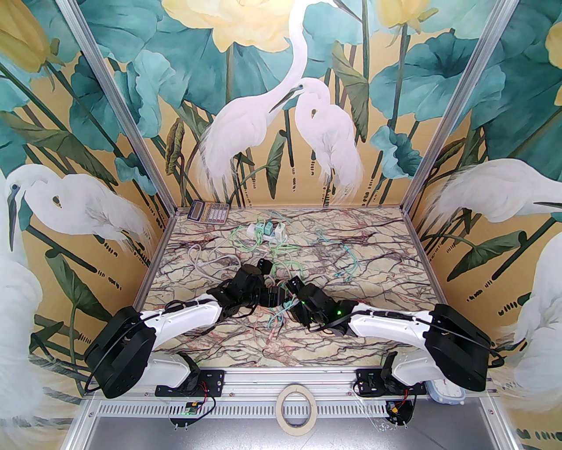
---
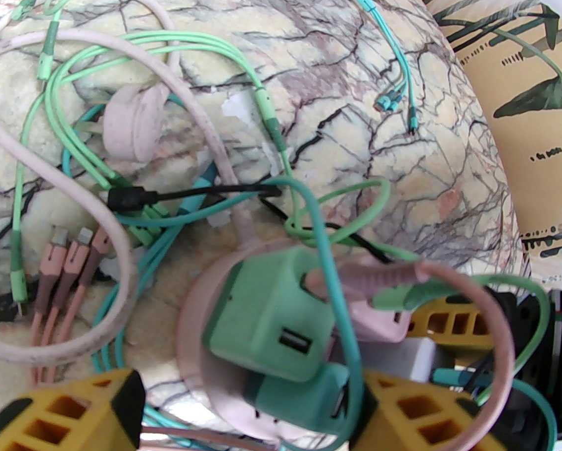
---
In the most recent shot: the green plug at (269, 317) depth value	3.6 inches
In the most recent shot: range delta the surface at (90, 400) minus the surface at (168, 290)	-3.4 inches
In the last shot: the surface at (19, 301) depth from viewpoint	4.1 inches
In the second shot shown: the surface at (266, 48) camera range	8.4 inches
